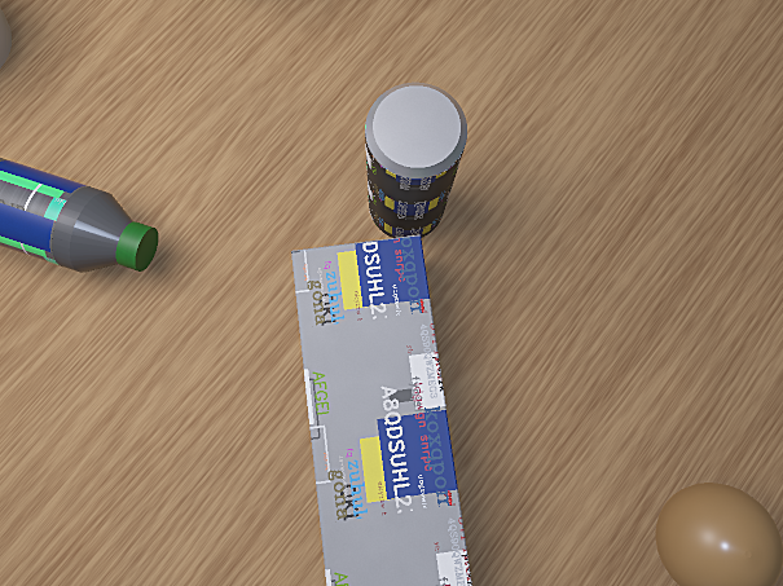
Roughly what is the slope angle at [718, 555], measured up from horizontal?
about 24 degrees
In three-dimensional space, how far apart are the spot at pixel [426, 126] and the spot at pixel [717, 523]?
about 27.2 centimeters
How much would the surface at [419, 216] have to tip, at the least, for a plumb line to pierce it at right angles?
about 90 degrees
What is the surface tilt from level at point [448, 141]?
about 1 degree
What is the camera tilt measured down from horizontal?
about 80 degrees
